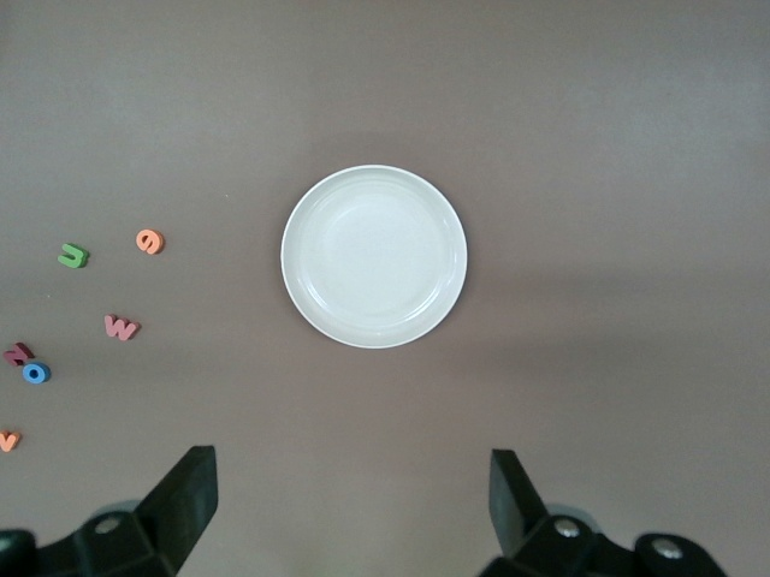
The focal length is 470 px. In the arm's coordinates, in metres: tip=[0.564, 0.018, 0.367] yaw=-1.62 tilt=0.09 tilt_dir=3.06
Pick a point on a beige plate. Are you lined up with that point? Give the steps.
Beige plate: pixel (374, 257)
Going straight down, the gripper lands at: (375, 277)
Error right in the image ≈ -0.001 m
Error up in the image ≈ 0.022 m
Image right, in the arm's axes = (cos(yaw), sin(yaw)) = (cos(-1.62), sin(-1.62)) = (-0.049, -0.999)
Image up, in the arm's axes = (-sin(yaw), cos(yaw)) = (0.999, -0.049)
Move = error right × image right + error up × image up = -0.001 × (-0.049, -0.999) + 0.022 × (0.999, -0.049) = (0.022, 0.000) m
New position = tip + move = (0.564, 0.018) + (0.022, 0.000) = (0.586, 0.018) m
Distance to move = √(0.022² + 0.000²) = 0.022 m
Lined up (within 0.02 m)? 0.022 ≥ 0.02, so no
